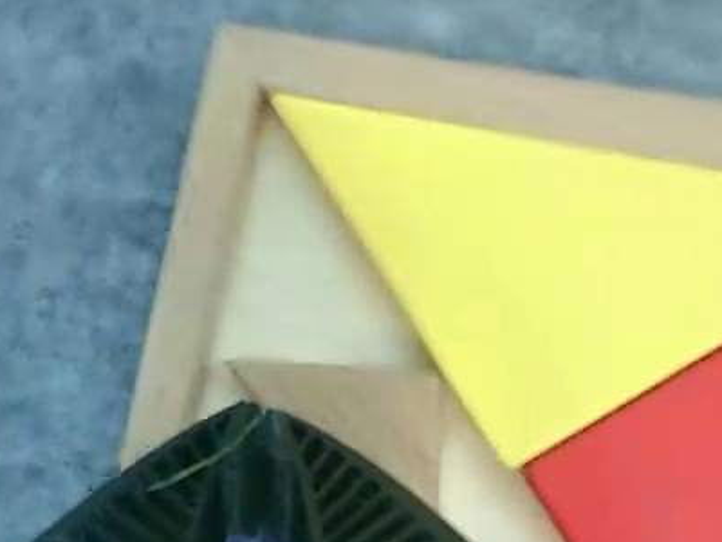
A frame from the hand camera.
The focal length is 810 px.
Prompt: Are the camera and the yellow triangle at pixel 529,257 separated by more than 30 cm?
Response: no

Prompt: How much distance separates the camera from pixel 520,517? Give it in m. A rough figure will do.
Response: Roughly 0.13 m.

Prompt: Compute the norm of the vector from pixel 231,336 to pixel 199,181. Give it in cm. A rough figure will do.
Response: It comes to 3 cm.

